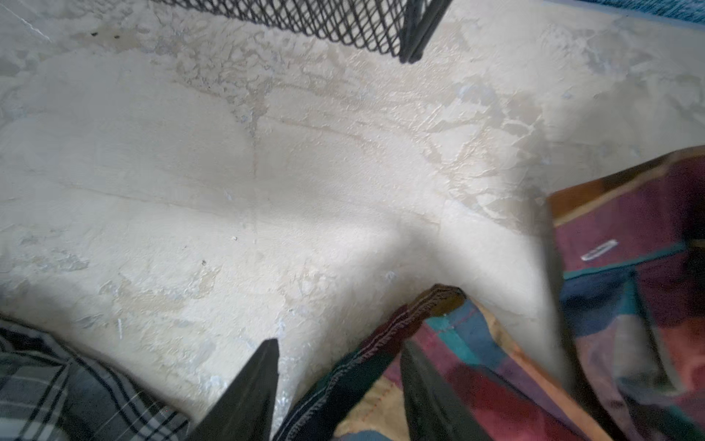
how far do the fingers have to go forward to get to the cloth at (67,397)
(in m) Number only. 0.020
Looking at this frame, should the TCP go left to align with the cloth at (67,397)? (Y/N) Y
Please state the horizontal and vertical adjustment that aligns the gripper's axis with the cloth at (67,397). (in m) 0.150 to the left, 0.061 down
